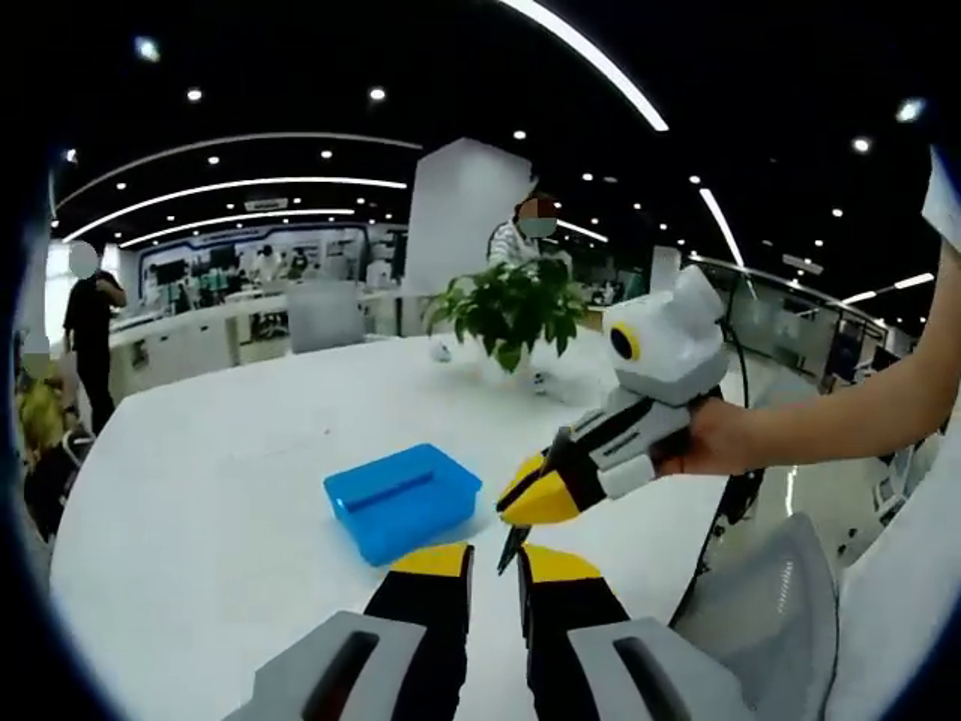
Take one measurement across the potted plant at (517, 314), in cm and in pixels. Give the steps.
True size: about 33.3 cm
Edges: (455, 334), (580, 295)
Size in the image = sqrt((580 - 455)^2 + (334 - 295)^2) = 131 px
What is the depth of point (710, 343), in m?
0.160
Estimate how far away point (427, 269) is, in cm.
320.1
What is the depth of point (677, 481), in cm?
48.3
